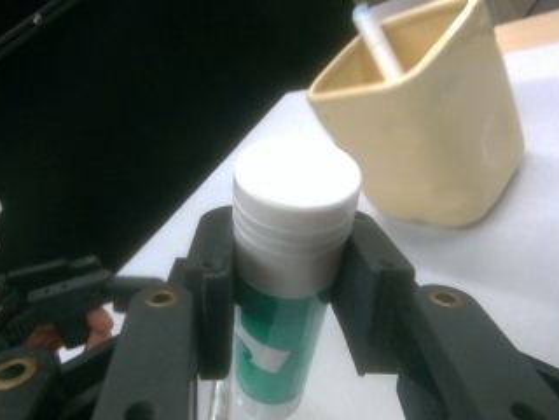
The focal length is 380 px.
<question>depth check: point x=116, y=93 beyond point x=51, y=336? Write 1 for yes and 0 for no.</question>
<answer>1</answer>
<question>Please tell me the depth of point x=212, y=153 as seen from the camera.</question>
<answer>roughly 1257 mm</answer>
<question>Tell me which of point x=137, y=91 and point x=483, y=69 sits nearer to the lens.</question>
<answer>point x=483, y=69</answer>
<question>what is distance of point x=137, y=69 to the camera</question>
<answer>roughly 1098 mm</answer>
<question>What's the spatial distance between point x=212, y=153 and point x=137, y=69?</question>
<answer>roughly 343 mm</answer>
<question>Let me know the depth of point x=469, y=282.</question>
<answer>roughly 218 mm</answer>
